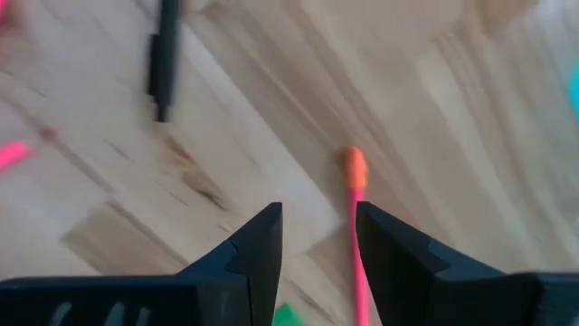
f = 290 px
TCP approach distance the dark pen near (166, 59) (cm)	6.0
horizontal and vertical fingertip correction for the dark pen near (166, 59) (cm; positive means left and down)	+7.6, -5.3
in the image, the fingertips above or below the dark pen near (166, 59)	below
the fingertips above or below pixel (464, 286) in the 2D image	above
